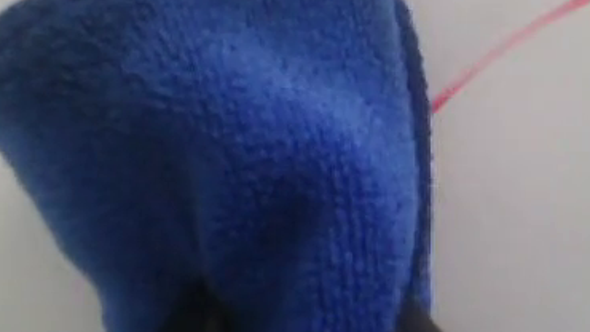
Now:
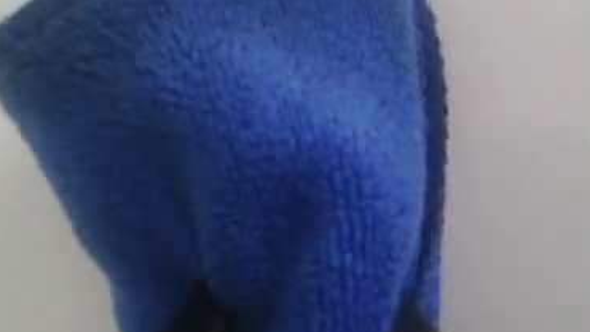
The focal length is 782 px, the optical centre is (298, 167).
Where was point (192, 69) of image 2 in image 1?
moved
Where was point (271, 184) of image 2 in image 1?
moved
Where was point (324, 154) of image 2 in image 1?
moved
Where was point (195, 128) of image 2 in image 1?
moved
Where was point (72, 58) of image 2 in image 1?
moved
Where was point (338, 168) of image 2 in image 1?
moved
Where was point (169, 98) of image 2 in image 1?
moved
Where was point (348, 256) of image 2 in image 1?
moved
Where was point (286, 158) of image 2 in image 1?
moved
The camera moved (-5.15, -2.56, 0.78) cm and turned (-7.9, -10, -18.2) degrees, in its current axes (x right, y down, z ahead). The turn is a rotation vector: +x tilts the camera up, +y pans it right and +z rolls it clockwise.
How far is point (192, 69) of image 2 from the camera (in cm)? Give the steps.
In image 1: it moved, so can't triangulate
Estimated depth ≈ 10.1 cm
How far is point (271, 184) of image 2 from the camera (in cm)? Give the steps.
In image 1: it moved, so can't triangulate
Estimated depth ≈ 10.1 cm
